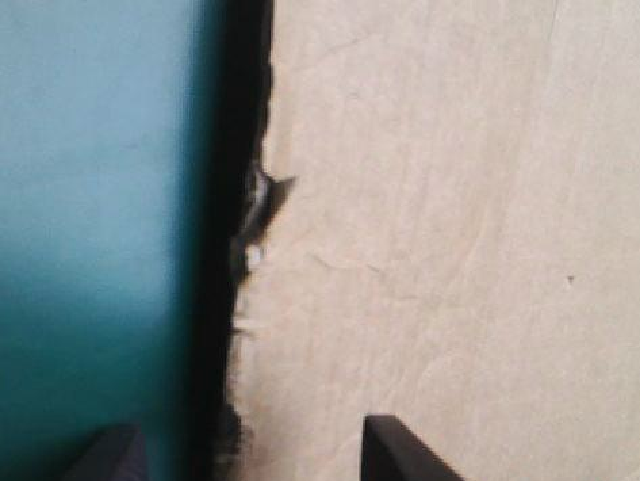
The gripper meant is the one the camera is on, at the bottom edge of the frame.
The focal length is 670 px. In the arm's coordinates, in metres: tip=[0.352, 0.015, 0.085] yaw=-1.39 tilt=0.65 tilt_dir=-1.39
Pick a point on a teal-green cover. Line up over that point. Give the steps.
Teal-green cover: pixel (10, 148)
Going straight down, the gripper lands at: (231, 452)
Error right in the image ≈ -0.032 m
Error up in the image ≈ 0.060 m
Image right, in the arm's axes = (cos(yaw), sin(yaw)) = (cos(-1.39), sin(-1.39)) = (0.180, -0.984)
Image up, in the arm's axes = (-sin(yaw), cos(yaw)) = (0.984, 0.180)
Move = error right × image right + error up × image up = -0.032 × (0.180, -0.984) + 0.060 × (0.984, 0.180) = (0.053, 0.042) m
Goal = tip + move = (0.352, 0.015) + (0.053, 0.042) = (0.405, 0.057) m
Length of the move = √(0.053² + 0.042²) = 0.068 m
Already lined up (within 0.02 m)? 0.068 ≥ 0.02, so no
